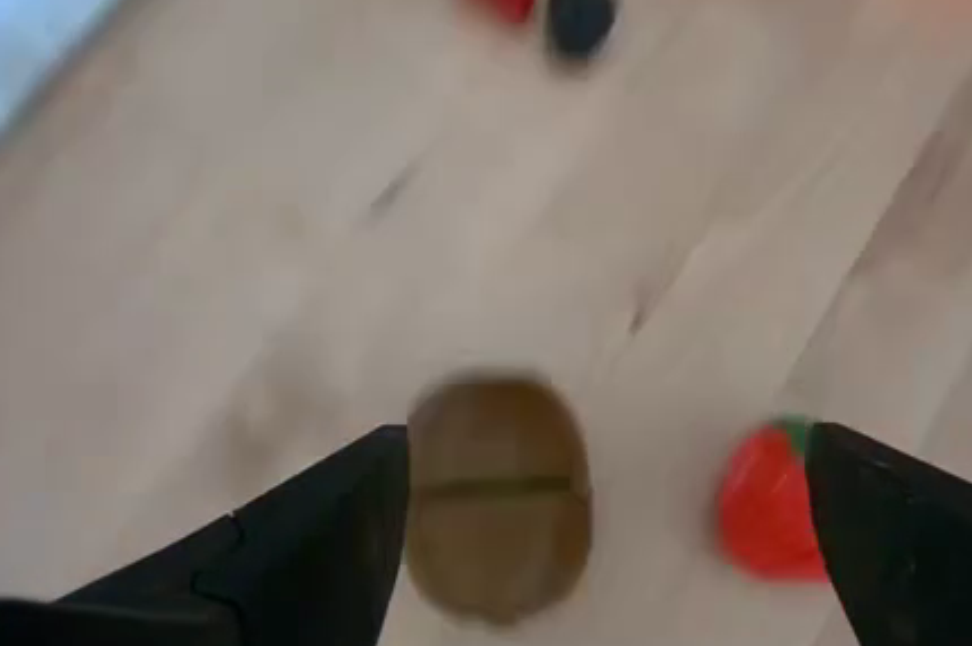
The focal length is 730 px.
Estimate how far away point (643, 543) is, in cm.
22.1
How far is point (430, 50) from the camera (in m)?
0.244
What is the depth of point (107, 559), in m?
0.208
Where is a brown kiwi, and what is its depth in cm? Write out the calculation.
Location: (498, 531)
Edges: (499, 376), (499, 624)
Size in pixels = 624 - 376 = 248 px
Actual size ≈ 6.3 cm
Distance = focal length * actual size / size in pixels = 730 * 6.3 / 248 = 18.5 cm
